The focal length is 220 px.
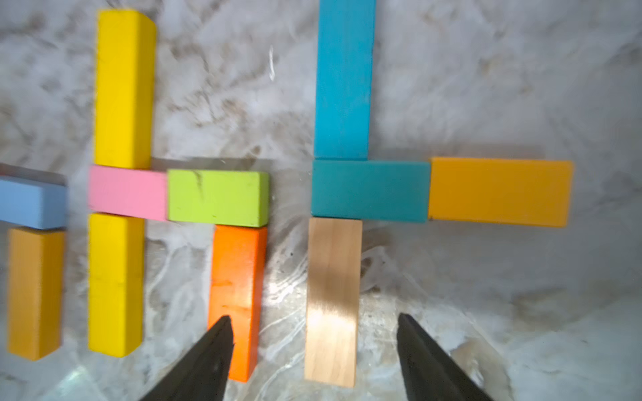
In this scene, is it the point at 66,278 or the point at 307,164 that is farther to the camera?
the point at 66,278

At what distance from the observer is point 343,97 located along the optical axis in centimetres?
11.7

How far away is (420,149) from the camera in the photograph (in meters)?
0.126

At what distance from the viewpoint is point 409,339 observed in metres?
0.084

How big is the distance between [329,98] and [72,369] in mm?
275

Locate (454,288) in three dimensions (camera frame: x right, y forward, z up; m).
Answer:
(0.078, 0.127, -0.047)

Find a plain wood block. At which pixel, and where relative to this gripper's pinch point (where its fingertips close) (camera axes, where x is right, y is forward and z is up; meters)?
(331, 277), offset (0.008, 0.030, 0.010)

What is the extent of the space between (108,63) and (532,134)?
248 mm

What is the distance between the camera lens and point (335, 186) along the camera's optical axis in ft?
0.396

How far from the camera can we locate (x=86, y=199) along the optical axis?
0.549 ft

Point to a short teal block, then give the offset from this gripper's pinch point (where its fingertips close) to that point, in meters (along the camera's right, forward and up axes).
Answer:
[368, 191], offset (0.027, 0.023, 0.054)

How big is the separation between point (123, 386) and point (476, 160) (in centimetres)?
27.8

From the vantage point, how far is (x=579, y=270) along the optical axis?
0.116 meters

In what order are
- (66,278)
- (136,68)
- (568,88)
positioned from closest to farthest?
(568,88), (136,68), (66,278)

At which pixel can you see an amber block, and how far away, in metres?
(500, 192), 0.108 metres

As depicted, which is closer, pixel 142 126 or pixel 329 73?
pixel 329 73

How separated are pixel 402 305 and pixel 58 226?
24.9 centimetres

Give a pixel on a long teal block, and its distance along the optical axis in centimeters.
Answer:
(344, 79), 11.7 centimeters

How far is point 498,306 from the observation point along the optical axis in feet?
0.404

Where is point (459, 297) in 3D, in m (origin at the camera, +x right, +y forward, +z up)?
(0.081, 0.126, -0.051)

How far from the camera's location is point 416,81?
12.4cm
